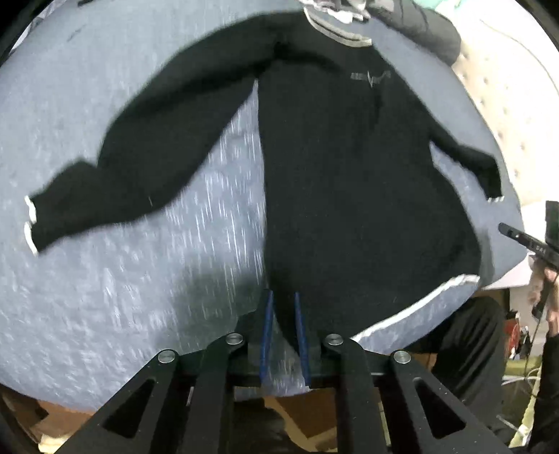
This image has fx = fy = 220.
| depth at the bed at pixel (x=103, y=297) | 0.132 metres. |
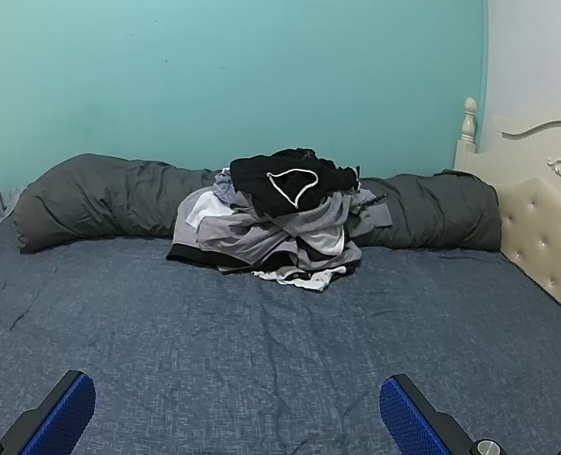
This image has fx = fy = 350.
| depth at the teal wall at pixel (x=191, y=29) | 1.153 metres. |
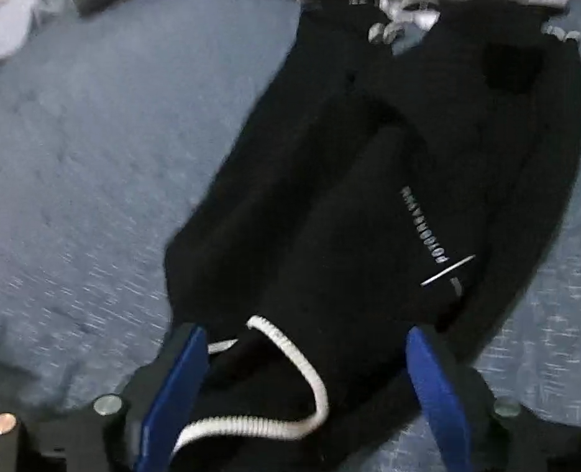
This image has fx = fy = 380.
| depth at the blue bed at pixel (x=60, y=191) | 0.377 metres. |
